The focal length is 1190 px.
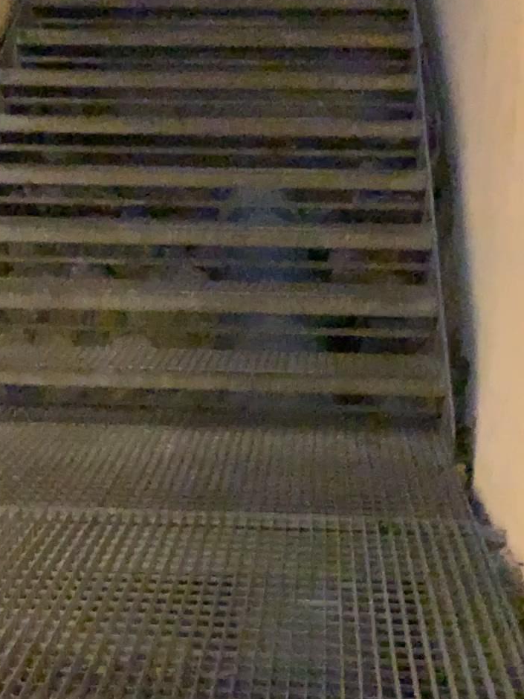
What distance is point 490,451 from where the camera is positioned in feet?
9.58

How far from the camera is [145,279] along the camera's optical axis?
366 cm

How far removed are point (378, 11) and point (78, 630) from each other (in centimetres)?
363

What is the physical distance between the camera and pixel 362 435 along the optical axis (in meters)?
3.11

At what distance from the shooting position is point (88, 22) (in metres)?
4.89

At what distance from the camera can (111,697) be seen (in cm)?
176

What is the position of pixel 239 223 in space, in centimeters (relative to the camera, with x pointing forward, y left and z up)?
(379, 7, 40)

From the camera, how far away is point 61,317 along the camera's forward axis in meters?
3.54

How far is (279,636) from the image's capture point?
6.54 ft

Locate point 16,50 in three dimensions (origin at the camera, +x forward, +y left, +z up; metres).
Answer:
(4.77, 0.99, 1.21)

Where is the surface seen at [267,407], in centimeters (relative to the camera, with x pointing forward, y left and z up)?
(328, -2, -16)

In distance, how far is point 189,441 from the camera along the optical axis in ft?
9.89

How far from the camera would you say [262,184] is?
3.94 meters
